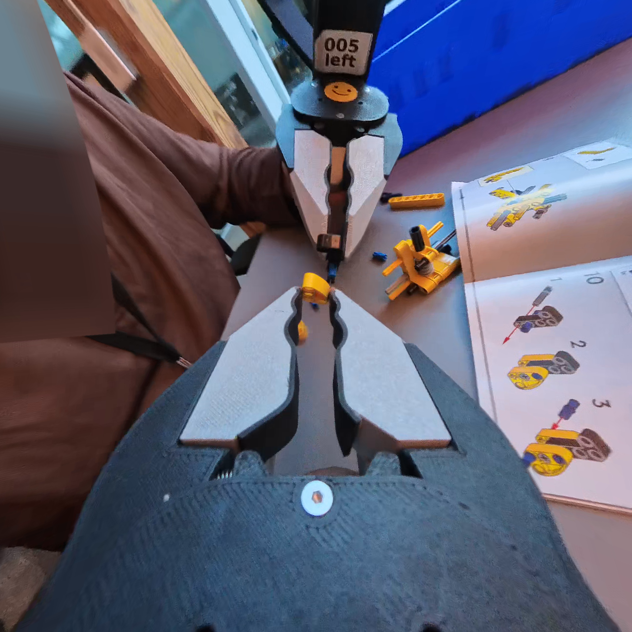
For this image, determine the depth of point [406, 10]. It's 0.360 metres away.
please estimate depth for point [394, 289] It's 0.202 metres away.
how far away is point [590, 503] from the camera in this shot Around 0.101 metres.
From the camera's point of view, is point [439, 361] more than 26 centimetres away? No
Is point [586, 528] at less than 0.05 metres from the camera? No
